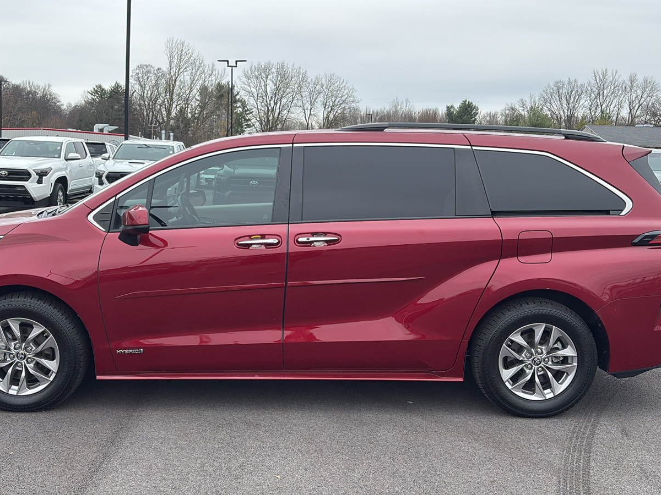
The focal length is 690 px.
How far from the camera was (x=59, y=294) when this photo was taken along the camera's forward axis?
162 inches

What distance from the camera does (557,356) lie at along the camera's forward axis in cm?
434

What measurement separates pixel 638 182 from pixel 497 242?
1.04 m

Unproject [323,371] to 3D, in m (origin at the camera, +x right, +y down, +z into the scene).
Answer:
(-0.05, 0.78, 4.32)

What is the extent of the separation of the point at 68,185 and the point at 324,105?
59933 mm

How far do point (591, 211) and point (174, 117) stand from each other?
7503 centimetres

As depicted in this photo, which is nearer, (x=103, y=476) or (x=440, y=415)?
(x=103, y=476)

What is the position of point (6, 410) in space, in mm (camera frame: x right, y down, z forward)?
(-2017, 1015, 4219)

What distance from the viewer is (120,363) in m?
4.24

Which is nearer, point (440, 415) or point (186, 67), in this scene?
point (440, 415)

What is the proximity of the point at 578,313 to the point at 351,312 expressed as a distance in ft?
4.75

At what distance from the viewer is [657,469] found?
3.70 m

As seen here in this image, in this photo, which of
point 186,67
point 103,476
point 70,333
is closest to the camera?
point 103,476

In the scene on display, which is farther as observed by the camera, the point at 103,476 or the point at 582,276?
the point at 582,276

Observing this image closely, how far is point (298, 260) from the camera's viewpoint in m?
4.14

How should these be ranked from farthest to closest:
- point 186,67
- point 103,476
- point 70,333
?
point 186,67
point 70,333
point 103,476

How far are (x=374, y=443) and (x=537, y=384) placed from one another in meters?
1.15

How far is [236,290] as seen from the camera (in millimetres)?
4142

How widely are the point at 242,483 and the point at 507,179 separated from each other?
96.8 inches

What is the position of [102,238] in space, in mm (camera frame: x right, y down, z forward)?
(-1403, -56, 4185)

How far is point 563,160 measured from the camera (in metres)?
4.48

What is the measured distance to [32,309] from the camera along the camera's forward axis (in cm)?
411

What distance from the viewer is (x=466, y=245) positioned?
4.24 metres
